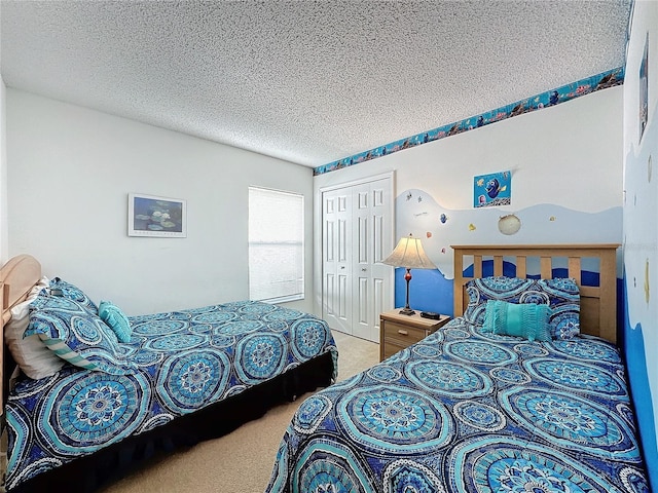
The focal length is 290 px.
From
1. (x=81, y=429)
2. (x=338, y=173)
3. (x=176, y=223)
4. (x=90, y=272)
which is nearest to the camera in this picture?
(x=81, y=429)

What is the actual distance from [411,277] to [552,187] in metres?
1.49

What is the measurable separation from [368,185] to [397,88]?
1514 millimetres

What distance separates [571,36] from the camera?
167 centimetres

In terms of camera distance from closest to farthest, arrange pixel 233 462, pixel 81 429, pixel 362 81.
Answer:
pixel 81 429 → pixel 233 462 → pixel 362 81

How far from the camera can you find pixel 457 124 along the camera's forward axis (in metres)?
2.85

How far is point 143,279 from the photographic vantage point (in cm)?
286

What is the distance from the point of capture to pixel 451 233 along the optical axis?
2.90 meters

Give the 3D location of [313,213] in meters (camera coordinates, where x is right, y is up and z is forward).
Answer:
(-0.24, 0.51, 4.39)

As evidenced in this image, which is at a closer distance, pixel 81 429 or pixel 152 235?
pixel 81 429

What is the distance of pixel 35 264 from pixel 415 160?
340 centimetres

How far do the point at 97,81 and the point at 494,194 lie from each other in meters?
3.30

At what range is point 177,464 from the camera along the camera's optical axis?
1.66 metres

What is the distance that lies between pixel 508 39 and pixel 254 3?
143 centimetres

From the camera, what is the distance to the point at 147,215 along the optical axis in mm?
2865

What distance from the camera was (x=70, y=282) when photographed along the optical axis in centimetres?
247

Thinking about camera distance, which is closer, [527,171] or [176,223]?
[527,171]

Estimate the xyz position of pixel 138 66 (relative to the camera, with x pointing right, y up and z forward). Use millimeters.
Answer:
(-1268, 1200, 1928)

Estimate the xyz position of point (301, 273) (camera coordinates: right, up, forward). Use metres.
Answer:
(-0.40, -0.40, 4.27)

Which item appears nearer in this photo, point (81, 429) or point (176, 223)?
point (81, 429)

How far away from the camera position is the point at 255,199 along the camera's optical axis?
12.3 ft

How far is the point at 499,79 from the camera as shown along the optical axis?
210cm

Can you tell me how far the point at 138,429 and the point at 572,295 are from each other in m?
2.75
